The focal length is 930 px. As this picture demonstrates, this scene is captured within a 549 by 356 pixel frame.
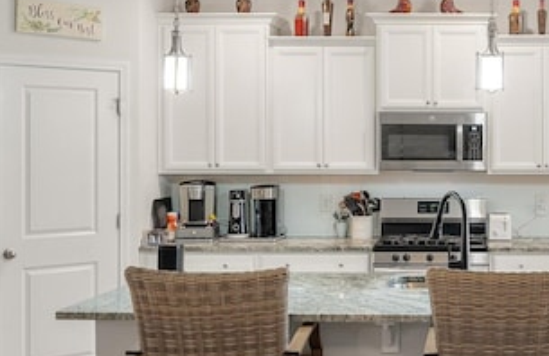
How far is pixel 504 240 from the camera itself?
5.69 m

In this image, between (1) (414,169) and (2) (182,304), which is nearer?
(2) (182,304)

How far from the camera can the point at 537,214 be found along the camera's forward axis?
5984mm

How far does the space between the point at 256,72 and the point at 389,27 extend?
2.91ft

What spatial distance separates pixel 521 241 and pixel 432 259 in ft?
2.02

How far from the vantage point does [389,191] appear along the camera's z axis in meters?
6.13

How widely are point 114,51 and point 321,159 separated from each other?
142 centimetres

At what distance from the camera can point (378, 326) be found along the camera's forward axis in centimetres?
329

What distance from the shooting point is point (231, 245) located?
5.69m

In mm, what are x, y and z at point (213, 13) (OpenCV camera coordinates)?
(-386, -1053, 5972)

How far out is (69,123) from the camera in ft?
17.9

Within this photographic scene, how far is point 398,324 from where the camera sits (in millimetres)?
3222

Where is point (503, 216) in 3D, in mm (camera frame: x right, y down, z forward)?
(1444, 247, 5748)

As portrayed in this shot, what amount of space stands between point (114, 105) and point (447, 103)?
2012 mm

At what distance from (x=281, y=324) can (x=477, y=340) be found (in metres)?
0.59

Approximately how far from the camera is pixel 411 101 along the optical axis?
571 centimetres

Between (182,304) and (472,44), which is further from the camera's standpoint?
(472,44)

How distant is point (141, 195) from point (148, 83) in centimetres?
70

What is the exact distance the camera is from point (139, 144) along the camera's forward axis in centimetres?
576

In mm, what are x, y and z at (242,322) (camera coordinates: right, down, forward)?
(-93, 433, 2820)

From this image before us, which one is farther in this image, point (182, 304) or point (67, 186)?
point (67, 186)
